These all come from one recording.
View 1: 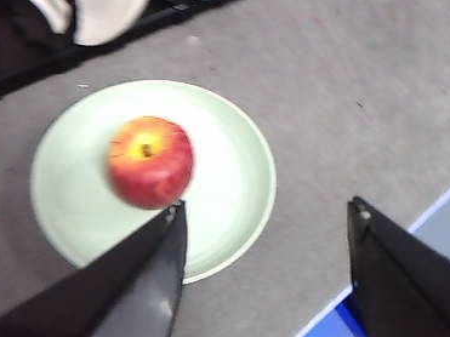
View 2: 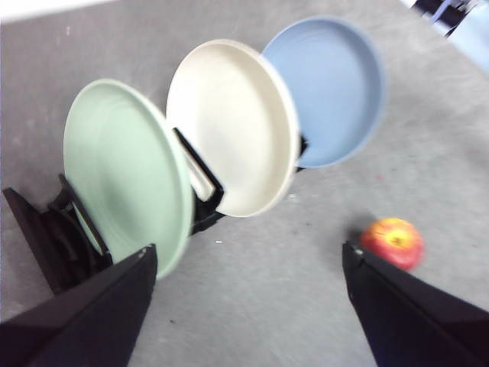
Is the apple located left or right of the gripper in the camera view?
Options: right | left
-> right
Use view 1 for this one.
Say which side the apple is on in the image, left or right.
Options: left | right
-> left
